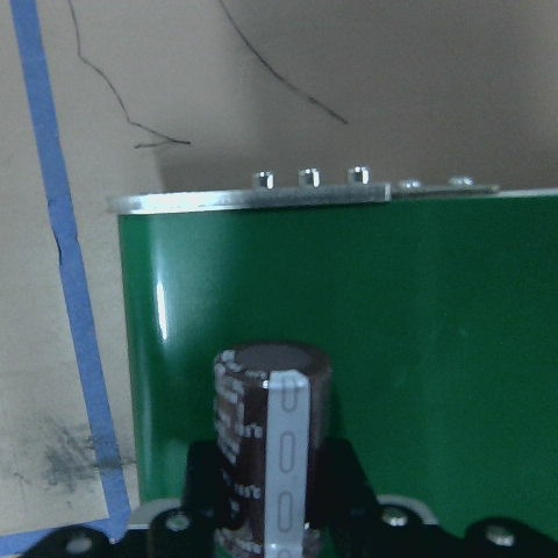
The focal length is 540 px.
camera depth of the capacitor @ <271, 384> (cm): 13
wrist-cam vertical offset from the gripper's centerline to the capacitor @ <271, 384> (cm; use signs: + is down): -3
